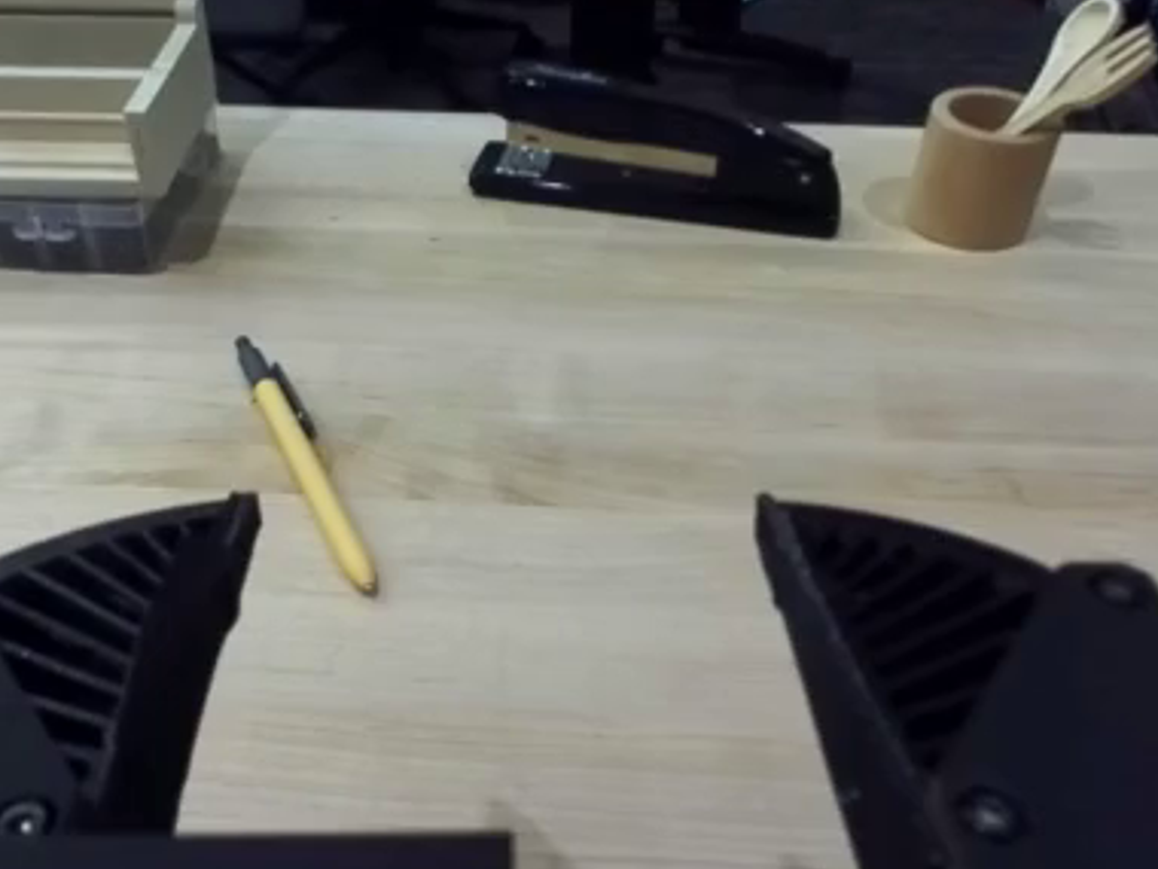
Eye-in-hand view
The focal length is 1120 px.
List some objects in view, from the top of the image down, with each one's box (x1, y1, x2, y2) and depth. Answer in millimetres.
- wooden fork: [1000, 24, 1158, 137], 469 mm
- black stapler: [469, 64, 841, 238], 546 mm
- wooden cup: [905, 88, 1060, 250], 515 mm
- yellow pen: [235, 335, 378, 595], 430 mm

